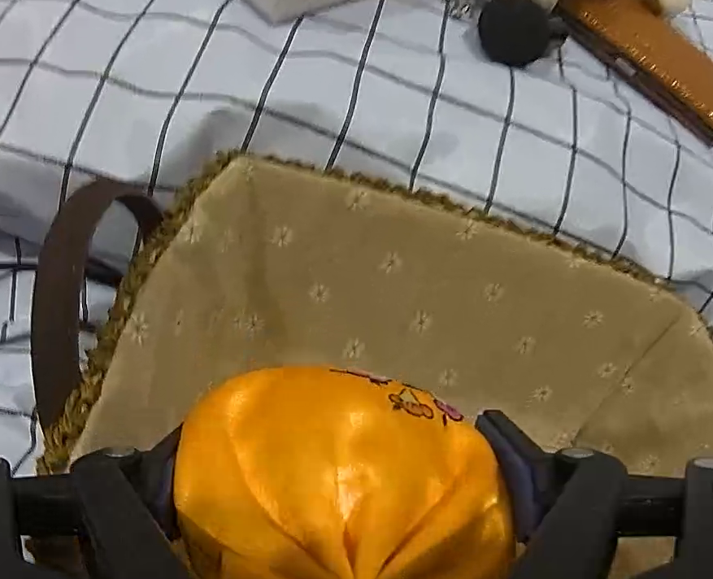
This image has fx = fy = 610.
How far away does pixel x=684, y=454 sit from the point where this was shot?
A: 228 mm B: 146 mm
A
What is the true 3D distance from pixel x=359, y=539 to pixel x=328, y=488?
A: 21 mm B: 10 mm
B
Depth estimate for pixel x=89, y=367, please.
A: 144 mm B: 97 mm C: 65 mm D: 213 mm
A
Please report how much more distance separates the camera from pixel x=53, y=348 than from pixel x=594, y=543.
A: 24 mm B: 15 mm C: 62 mm D: 39 mm
C
Taking depth into account, what's the distance between pixel x=89, y=367 and pixel x=53, y=348?
13 mm
In terms of depth, which comes first from the camera: pixel x=700, y=424 or pixel x=359, y=539?
A: pixel x=359, y=539 B: pixel x=700, y=424
A
